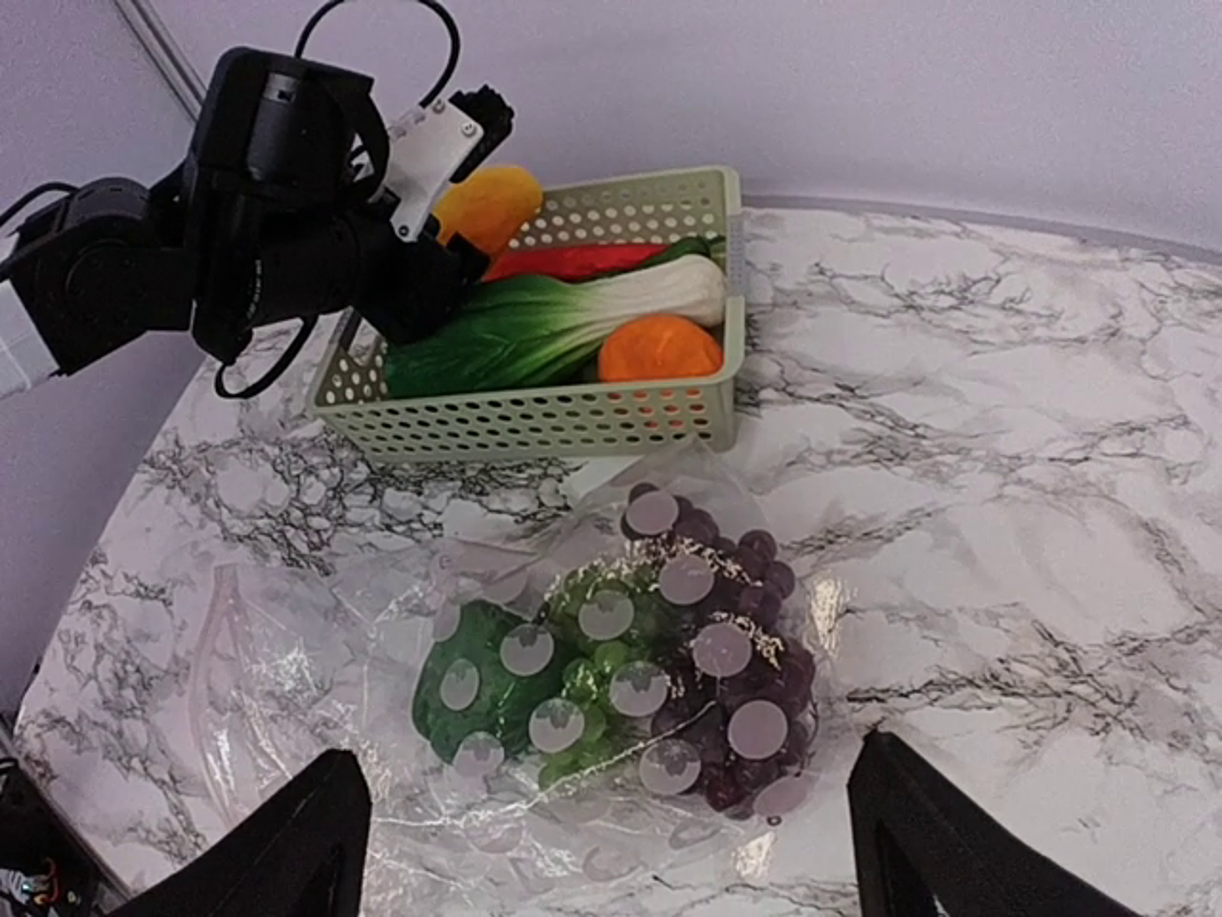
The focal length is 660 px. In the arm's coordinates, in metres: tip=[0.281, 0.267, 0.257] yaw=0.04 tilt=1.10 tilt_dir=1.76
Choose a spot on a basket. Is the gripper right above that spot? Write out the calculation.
Basket: at (634, 419)
Where the gripper would land: (732, 830)
Offset right in the picture ≈ -0.034 m
Offset up in the picture ≈ 0.228 m
Picture right, in the arm's axes = (cos(yaw), sin(yaw)) = (cos(0.04), sin(0.04)) = (0.999, 0.040)
Picture up, in the arm's axes = (-sin(yaw), cos(yaw)) = (-0.040, 0.999)
Move = offset right × picture right + offset up × picture up = -0.034 × (0.999, 0.040) + 0.228 × (-0.040, 0.999) = (-0.043, 0.226) m
New position = tip + move = (0.281, 0.267) + (-0.043, 0.226) = (0.238, 0.493) m
Distance to move = √((-0.043)² + 0.226²) = 0.230 m
Lined up (within 0.02 m)? 0.230 ≥ 0.02, so no
